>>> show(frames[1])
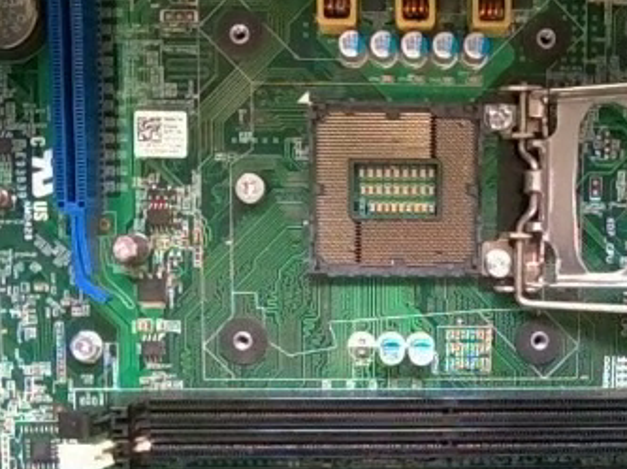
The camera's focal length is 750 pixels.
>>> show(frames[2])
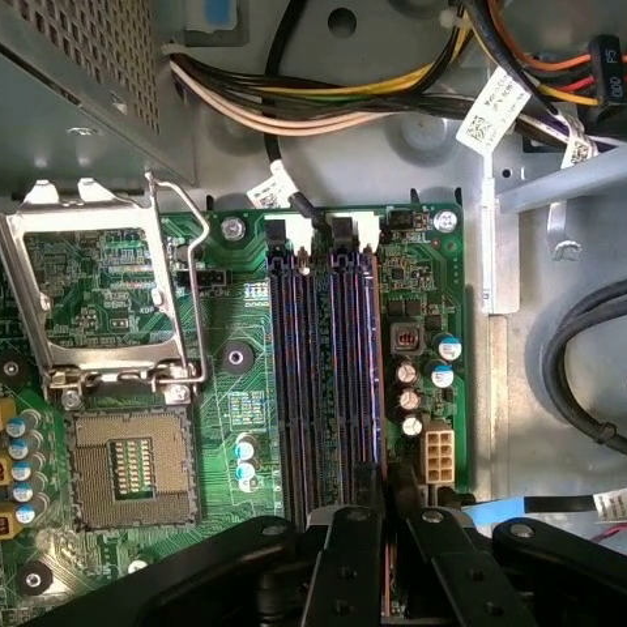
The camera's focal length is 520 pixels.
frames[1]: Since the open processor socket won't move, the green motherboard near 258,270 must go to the right in the image to meet it.
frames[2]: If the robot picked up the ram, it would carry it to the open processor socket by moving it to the left in the frame.
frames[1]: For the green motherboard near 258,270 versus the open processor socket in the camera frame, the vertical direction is down.
